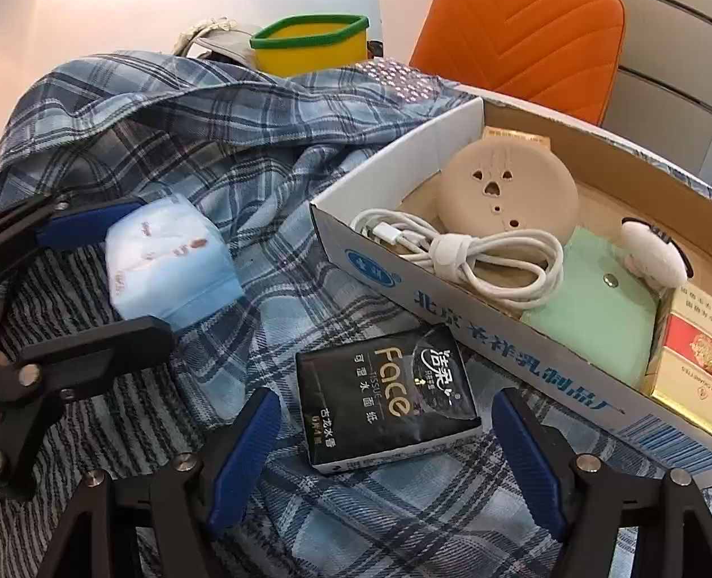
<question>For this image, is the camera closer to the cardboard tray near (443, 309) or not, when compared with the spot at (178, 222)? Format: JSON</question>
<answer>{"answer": false}</answer>
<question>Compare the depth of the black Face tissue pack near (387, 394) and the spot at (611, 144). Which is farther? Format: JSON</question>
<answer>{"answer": "spot at (611, 144)"}</answer>
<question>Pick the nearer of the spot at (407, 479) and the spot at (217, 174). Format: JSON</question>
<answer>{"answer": "spot at (407, 479)"}</answer>
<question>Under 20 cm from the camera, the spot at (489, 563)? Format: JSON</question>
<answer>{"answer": true}</answer>
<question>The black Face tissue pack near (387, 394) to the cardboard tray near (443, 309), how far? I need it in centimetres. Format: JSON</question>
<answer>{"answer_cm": 4.4}</answer>
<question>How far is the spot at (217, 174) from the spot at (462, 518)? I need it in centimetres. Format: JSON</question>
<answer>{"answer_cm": 28.0}</answer>
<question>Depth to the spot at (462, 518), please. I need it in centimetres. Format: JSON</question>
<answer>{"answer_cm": 10.5}</answer>
